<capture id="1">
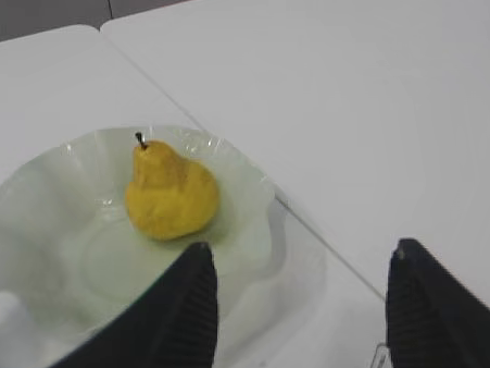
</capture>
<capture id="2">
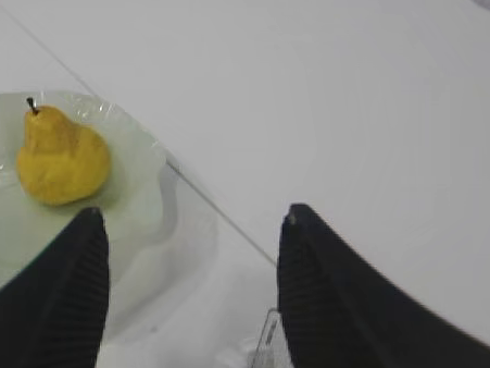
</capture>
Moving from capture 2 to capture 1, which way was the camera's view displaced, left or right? left
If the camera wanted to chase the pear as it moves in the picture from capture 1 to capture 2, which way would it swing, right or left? left
